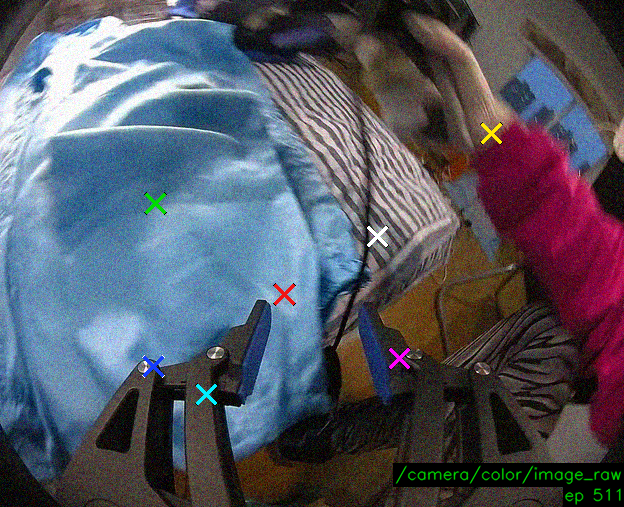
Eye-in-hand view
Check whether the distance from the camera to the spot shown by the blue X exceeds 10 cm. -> no
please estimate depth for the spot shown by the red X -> 16.5 cm
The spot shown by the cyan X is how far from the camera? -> 5.8 cm
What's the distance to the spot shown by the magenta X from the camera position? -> 7.8 cm
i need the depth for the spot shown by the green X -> 15.2 cm
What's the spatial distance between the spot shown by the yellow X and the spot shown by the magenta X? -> 18.0 cm
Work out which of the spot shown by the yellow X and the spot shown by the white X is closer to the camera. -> the spot shown by the yellow X
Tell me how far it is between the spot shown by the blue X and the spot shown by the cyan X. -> 2.7 cm
